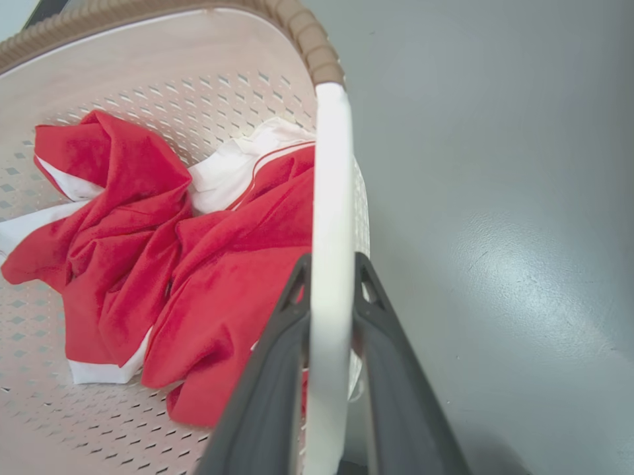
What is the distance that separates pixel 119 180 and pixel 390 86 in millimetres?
222

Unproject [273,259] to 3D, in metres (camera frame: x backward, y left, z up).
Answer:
(-0.169, 0.023, -0.012)

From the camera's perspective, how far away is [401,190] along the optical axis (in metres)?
0.27

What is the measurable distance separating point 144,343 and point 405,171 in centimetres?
22.9

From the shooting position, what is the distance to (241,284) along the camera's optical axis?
166 millimetres

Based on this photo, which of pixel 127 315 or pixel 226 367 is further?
pixel 127 315

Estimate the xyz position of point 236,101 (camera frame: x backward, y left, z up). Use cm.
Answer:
(-18.0, 4.5, 7.6)

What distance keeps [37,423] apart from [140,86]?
0.674 ft

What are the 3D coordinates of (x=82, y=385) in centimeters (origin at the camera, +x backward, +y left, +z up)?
(-21.6, 15.9, -10.1)

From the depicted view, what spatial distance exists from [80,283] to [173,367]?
0.09 meters

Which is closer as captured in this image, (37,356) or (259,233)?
(259,233)

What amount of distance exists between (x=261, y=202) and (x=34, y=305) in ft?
0.63

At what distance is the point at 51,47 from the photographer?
6.29 inches

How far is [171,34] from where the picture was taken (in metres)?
0.15

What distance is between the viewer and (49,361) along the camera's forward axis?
0.22m

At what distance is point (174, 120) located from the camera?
203 mm

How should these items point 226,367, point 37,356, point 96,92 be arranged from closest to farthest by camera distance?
point 226,367 < point 96,92 < point 37,356

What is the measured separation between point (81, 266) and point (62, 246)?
20mm

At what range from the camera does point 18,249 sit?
7.92 inches

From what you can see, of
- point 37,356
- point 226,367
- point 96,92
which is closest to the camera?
point 226,367

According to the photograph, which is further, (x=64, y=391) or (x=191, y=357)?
(x=64, y=391)

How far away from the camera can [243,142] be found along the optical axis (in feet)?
0.66

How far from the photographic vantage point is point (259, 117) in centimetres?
18.5
